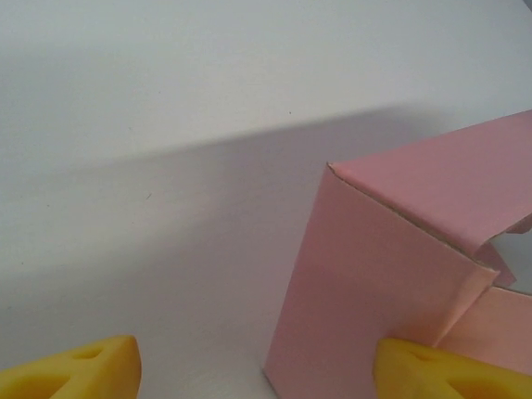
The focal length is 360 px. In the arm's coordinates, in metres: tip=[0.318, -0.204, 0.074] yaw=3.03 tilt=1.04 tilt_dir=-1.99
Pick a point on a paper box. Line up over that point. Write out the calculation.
Paper box: at (398, 261)
Going straight down, the gripper lands at: (193, 375)
Offset right in the picture ≈ 0.017 m
Offset up in the picture ≈ 0.017 m
Picture right, in the arm's axes = (cos(yaw), sin(yaw)) = (cos(3.03), sin(3.03)) = (-0.994, 0.111)
Picture up, in the arm's axes = (-sin(yaw), cos(yaw)) = (-0.111, -0.994)
Move = offset right * picture right + offset up * picture up = 0.017 * (-0.994, 0.111) + 0.017 * (-0.111, -0.994) = (-0.019, -0.015) m
Goal = tip + move = (0.318, -0.204) + (-0.019, -0.015) = (0.299, -0.219) m
Distance to move = sqrt((-0.019)^2 + (-0.015)^2) = 0.024 m
Lined up already (within 0.02 m)? 0.024 >= 0.02, so no
